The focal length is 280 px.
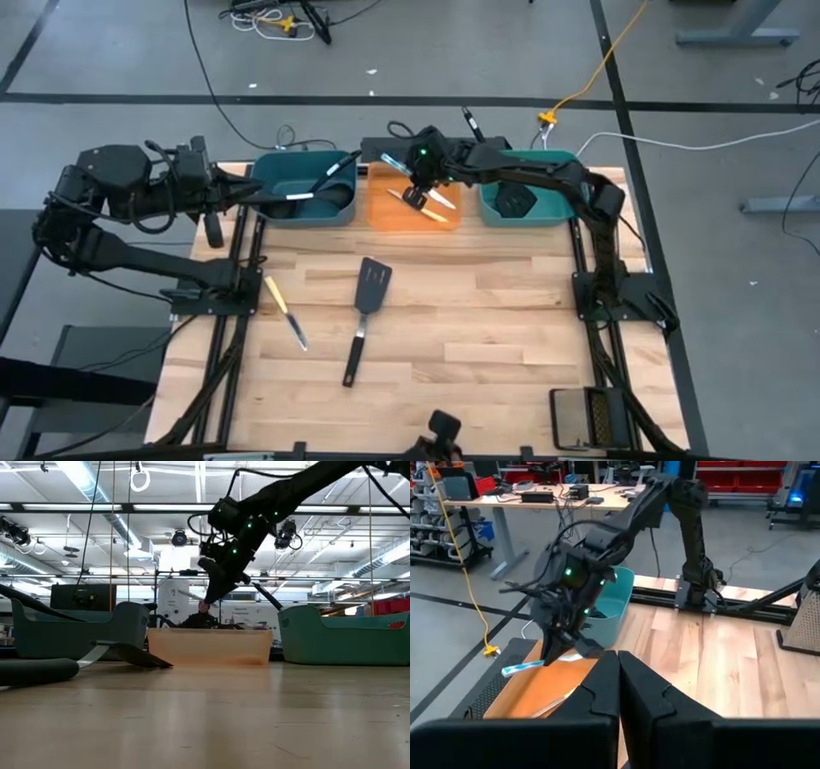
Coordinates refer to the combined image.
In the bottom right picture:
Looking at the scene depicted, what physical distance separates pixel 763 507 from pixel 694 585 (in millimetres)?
4304

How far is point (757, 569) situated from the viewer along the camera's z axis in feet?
9.30

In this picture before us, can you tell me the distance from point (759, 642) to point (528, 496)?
2091mm

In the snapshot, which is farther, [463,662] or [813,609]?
[463,662]

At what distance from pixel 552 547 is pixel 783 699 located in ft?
1.90

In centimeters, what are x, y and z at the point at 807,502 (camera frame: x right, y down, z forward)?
(229.5, -134.4, 349.1)

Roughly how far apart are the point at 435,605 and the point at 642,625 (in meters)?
2.36

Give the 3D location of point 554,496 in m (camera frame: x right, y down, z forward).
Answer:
(-0.500, -0.976, 2.250)

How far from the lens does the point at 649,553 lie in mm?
3188

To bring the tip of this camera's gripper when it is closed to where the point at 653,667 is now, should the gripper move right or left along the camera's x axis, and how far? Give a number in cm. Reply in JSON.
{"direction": "right", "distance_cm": 9.2}

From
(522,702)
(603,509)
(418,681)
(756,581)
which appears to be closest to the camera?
(522,702)

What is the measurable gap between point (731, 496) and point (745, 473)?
33.4 centimetres

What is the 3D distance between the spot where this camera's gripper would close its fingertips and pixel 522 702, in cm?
57.3

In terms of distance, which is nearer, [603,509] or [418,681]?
[418,681]

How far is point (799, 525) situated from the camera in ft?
12.21

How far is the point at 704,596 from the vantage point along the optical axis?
858mm

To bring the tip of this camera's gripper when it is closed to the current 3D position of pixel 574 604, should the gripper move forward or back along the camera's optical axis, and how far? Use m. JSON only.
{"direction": "forward", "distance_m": 0.356}

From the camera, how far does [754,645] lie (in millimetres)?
758

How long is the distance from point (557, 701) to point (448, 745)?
61.3 cm

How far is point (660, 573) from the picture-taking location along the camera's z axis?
2.82 m

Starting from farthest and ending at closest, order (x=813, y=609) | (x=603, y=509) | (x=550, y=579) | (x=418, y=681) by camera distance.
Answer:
(x=603, y=509) > (x=418, y=681) > (x=813, y=609) > (x=550, y=579)

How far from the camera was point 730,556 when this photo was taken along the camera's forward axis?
3072 millimetres

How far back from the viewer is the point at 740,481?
415.6 cm

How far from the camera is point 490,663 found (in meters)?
1.85

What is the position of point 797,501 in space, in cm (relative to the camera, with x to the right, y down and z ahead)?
(230.8, -143.9, 369.7)

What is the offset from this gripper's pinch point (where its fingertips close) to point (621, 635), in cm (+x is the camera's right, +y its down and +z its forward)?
(1.6, 3.8, 69.0)

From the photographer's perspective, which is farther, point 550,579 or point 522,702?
point 522,702
